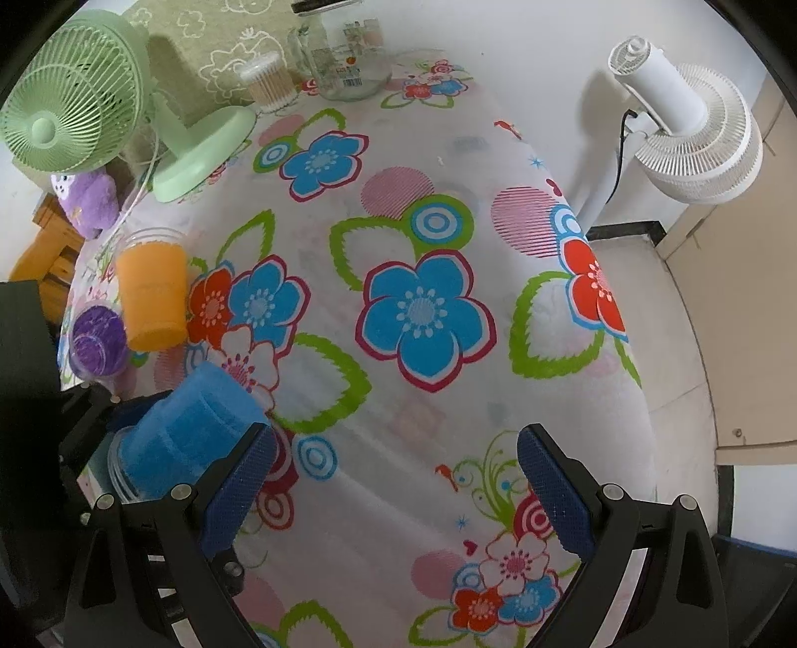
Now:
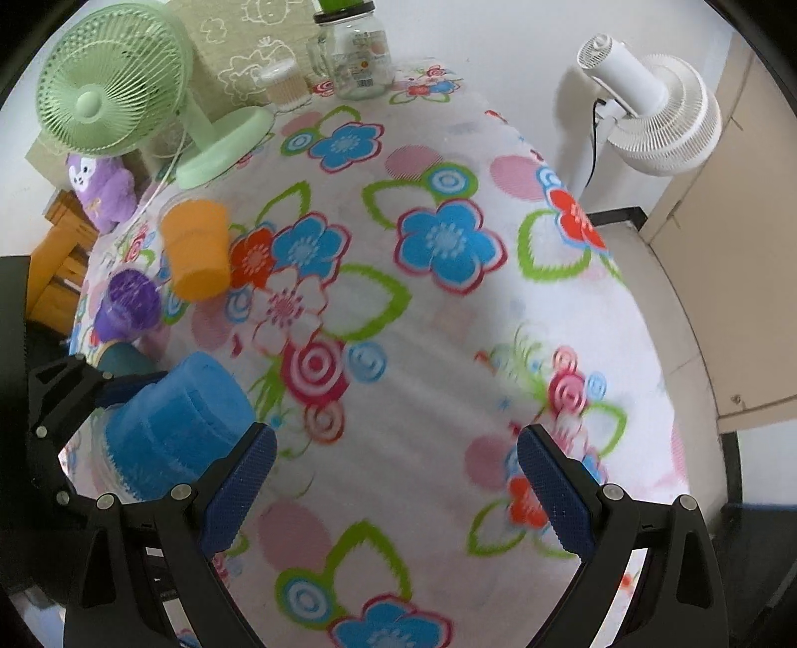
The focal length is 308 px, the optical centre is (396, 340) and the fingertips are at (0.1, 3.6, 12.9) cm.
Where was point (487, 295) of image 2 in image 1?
[463, 394]
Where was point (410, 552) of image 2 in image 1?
[355, 632]
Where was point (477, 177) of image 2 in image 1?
[474, 218]
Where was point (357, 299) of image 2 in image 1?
[310, 381]
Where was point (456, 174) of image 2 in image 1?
[447, 212]
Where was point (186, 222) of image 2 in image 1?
[135, 270]
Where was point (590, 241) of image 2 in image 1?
[605, 318]
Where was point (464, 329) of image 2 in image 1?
[428, 435]
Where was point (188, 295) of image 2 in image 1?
[145, 348]
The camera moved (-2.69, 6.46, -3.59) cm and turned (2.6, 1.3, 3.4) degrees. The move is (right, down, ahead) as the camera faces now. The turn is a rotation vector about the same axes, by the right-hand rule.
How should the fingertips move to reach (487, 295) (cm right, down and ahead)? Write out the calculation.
Same point in image 1: (463, 394)
Lens distortion: small
Without the rotation = (463, 394) rotated by (-2.6, -1.3, -3.4) degrees = (460, 404)
Parallax in y = 404 - 295 = 109 px
Pixels from centre = 404 - 340 = 64 px
Depth = (focal length * move down - pixels from centre * move ahead) / parallax = (308 * 6.46 - 64 * (-3.59)) / 109 = (1989.68 - (-229.76)) / 109 = 2219.44 / 109 = 20.4 cm
Right of the camera ≈ 6.3 cm
Down from the camera ≈ -3.1 cm
From the fingertips = (right, down, depth) - fingertips = (6.3, -3.1, 20.4) - (0.1, 3.6, 12.9) = (6.2, -6.7, 7.5) cm
Is that point where the fingertips would close? no
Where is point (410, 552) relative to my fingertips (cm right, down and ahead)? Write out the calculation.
Same point in image 1: (355, 632)
Lens distortion: too large to triangulate
Depth ≈ 15.5 cm
Right of the camera ≈ 0.9 cm
Down from the camera ≈ 12.9 cm
From the fingertips = (right, down, depth) - fingertips = (0.9, 12.9, 15.5) - (0.1, 3.6, 12.9) = (0.8, 9.3, 2.6) cm
Is that point where the fingertips would close? no
